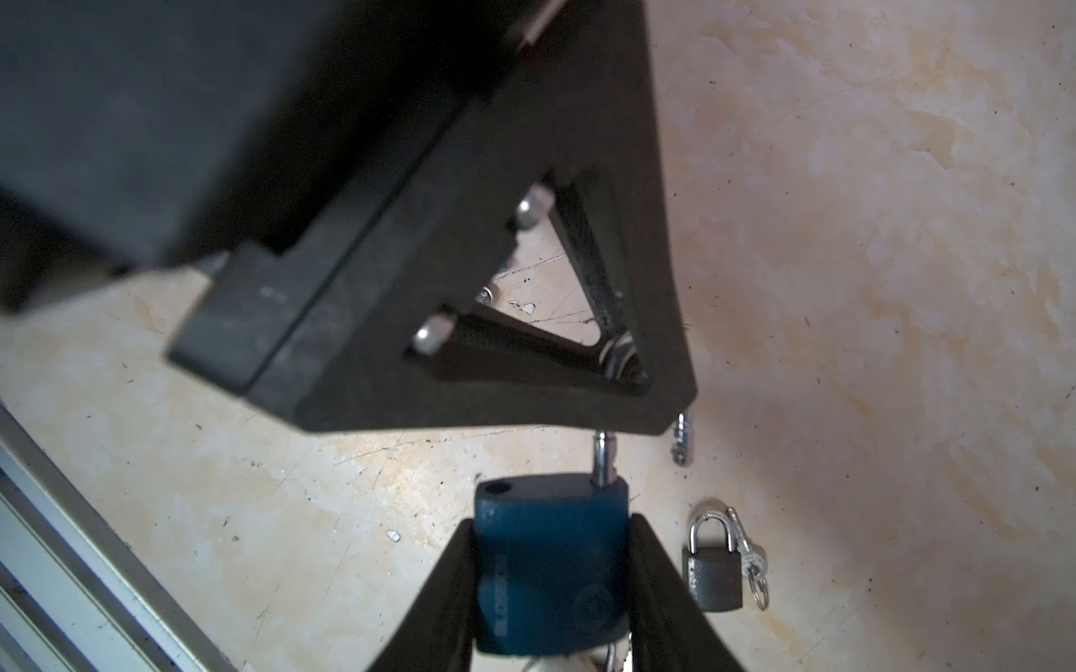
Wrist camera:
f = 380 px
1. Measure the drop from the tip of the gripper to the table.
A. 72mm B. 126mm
B
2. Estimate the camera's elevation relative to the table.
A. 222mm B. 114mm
A
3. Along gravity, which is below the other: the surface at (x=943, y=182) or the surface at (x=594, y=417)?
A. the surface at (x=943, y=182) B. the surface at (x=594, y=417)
A
